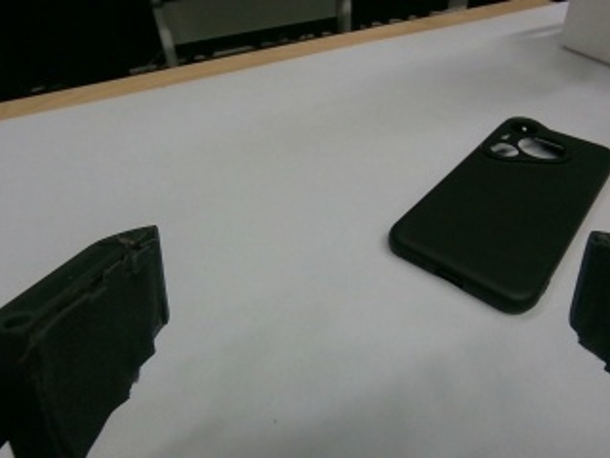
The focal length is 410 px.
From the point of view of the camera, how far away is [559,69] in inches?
14.73

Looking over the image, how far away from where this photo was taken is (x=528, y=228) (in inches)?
8.13

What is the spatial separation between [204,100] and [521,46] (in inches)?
13.03

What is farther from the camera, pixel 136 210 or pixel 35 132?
pixel 35 132

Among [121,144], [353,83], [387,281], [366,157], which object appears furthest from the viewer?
[353,83]

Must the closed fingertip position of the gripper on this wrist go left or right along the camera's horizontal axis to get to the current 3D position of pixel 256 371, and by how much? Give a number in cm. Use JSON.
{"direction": "left", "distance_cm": 3.6}

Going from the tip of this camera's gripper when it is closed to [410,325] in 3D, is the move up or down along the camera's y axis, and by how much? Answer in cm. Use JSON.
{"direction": "down", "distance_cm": 3.6}

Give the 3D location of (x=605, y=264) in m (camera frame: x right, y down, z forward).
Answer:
(0.061, 0.007, 0.080)

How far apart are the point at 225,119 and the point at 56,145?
12.2cm

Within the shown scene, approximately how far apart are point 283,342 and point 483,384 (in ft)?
0.27

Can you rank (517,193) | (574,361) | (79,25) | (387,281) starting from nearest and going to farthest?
(574,361)
(387,281)
(517,193)
(79,25)

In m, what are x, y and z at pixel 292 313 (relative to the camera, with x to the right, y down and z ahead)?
(-0.005, 0.038, 0.186)

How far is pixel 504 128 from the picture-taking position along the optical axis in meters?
0.28

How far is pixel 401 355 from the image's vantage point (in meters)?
0.17

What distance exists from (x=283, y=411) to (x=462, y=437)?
2.56 inches

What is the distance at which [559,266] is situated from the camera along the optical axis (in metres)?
0.20

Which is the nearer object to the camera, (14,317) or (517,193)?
(14,317)

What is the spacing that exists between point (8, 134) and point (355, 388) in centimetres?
32.1

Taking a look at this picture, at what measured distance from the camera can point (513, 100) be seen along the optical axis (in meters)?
0.33

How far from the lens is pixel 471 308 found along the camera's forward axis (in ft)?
0.60

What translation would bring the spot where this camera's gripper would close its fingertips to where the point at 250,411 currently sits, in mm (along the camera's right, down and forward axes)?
(-37, 61, 43)

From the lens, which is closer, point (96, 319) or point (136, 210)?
point (96, 319)

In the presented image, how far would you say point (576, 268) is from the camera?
19.7 centimetres

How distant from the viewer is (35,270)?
21.3 cm

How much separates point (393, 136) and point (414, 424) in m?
0.21

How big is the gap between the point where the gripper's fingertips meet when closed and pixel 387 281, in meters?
0.09

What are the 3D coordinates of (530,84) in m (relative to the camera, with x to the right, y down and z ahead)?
(0.201, -0.128, 0.354)
